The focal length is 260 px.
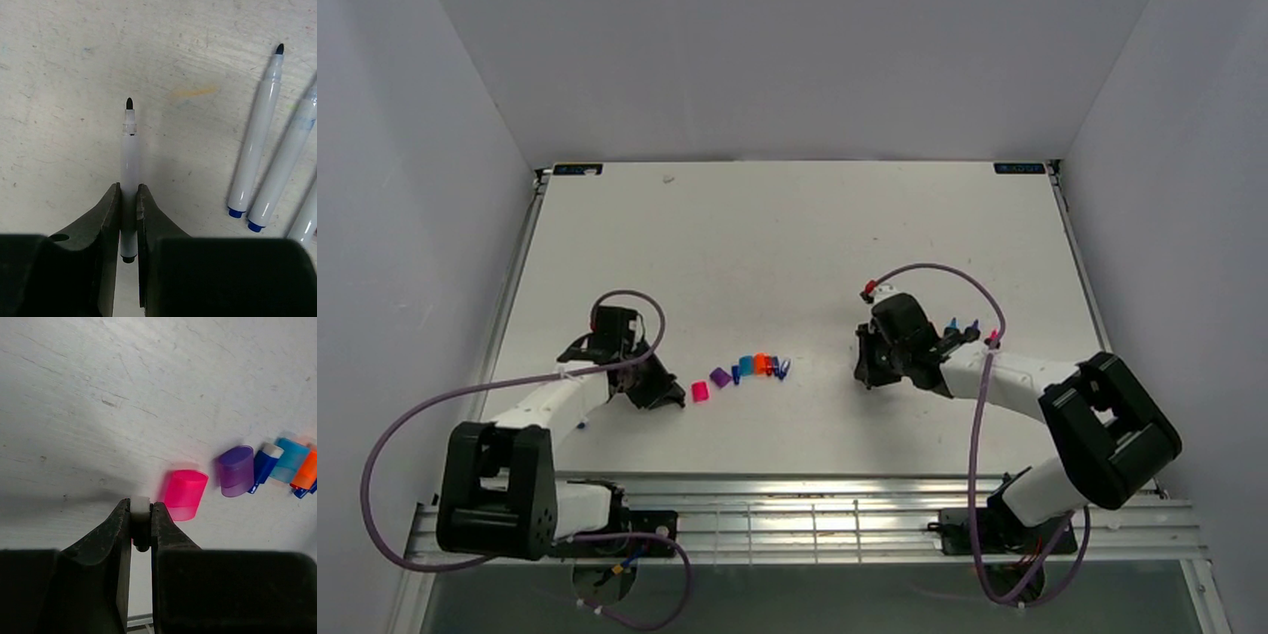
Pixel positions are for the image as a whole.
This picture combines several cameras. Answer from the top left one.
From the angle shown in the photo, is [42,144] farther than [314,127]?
Yes

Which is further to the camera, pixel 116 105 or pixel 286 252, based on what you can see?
pixel 116 105

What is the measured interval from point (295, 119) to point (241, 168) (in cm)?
3.4

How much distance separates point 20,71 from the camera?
0.152 metres

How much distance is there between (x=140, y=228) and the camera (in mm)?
86

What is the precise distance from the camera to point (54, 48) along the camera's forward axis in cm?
14.5

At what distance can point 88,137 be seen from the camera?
0.155 metres

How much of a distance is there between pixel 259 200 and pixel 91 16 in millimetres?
134

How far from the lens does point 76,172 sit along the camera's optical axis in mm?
162

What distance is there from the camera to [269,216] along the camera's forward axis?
0.457 feet

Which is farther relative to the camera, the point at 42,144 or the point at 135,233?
the point at 42,144

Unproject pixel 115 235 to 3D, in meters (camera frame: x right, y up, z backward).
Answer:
(-0.020, -0.035, -0.117)

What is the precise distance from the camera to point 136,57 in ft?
0.455

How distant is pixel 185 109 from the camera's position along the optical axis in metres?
0.141

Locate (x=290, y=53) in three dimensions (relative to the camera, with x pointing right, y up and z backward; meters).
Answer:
(0.062, 0.050, -0.126)

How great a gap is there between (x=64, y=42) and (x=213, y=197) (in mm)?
122

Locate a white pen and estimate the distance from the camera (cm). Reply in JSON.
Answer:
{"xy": [129, 141], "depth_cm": 12.1}

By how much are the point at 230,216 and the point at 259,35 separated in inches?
3.75
